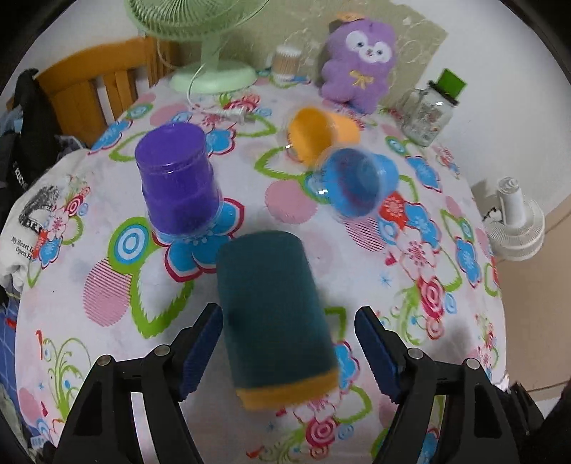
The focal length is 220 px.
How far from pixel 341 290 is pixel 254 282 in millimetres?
98

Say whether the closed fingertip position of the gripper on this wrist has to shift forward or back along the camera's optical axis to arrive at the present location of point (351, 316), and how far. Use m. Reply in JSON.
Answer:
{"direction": "forward", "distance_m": 0.054}

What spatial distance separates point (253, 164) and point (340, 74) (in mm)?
277

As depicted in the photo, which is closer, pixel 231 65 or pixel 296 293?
pixel 296 293

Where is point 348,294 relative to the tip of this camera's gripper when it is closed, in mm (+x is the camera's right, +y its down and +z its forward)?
(56, 7, 63)

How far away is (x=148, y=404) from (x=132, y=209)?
197mm

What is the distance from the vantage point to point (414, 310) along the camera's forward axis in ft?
0.657

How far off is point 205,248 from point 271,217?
68 mm

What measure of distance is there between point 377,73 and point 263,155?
302 mm

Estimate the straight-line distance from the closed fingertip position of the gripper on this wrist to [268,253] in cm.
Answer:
3.4

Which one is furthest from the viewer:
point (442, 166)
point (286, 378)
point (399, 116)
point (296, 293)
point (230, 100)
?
point (399, 116)

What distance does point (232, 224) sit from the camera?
0.647ft

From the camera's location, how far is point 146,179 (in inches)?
4.91

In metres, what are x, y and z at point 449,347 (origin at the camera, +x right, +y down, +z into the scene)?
(0.192, 0.118, 0.190)

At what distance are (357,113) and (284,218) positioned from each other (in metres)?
0.314

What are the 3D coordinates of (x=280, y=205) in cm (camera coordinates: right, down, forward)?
(-0.7, -4.4, 21.8)

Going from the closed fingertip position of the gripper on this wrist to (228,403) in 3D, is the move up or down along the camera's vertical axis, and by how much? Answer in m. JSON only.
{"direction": "down", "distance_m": 0.083}

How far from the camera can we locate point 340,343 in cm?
17.2

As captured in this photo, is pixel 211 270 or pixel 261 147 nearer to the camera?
pixel 211 270

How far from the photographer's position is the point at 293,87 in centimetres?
35.7

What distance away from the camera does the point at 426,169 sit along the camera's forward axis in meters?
0.334

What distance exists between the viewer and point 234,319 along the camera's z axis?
12.1 cm

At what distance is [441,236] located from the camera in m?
0.261

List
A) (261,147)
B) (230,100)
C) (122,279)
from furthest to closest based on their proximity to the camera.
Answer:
(230,100)
(261,147)
(122,279)

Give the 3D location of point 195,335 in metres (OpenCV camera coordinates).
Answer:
(-0.040, 0.037, 0.085)

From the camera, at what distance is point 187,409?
12.3 cm

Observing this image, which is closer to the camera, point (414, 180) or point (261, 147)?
point (261, 147)
